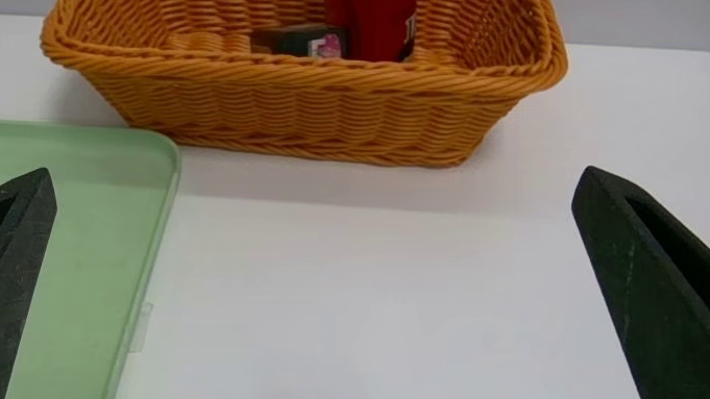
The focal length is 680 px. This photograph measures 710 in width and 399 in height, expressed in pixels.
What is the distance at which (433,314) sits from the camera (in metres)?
0.355

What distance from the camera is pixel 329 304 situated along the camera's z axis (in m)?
0.353

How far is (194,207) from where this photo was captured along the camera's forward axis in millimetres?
398

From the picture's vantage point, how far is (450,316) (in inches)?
13.98

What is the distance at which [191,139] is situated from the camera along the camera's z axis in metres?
0.430

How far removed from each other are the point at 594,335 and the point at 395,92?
15.9cm

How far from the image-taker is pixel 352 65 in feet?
1.184

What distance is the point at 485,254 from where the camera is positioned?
392 mm

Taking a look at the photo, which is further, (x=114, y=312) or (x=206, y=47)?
(x=206, y=47)

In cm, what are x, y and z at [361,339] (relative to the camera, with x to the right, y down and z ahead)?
(0.2, 6.9, 33.9)

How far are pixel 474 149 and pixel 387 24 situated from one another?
10.5 centimetres

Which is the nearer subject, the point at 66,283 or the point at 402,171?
the point at 66,283

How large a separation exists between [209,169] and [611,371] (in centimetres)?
25.2

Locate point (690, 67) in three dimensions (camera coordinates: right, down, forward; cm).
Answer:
(25.2, -10.0, 56.1)

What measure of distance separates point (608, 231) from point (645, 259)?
0.046 feet

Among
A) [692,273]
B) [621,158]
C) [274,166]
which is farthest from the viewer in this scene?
[621,158]

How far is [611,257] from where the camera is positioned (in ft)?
0.395

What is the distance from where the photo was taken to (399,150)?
0.426 m

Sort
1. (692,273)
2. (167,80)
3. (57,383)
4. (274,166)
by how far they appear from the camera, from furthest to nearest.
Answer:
(274,166) > (167,80) > (57,383) > (692,273)

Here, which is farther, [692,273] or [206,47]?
[206,47]

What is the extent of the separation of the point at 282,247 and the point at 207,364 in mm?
87

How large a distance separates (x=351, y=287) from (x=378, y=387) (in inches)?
2.43

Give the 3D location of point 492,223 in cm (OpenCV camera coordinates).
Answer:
(7.8, 1.4, 41.2)
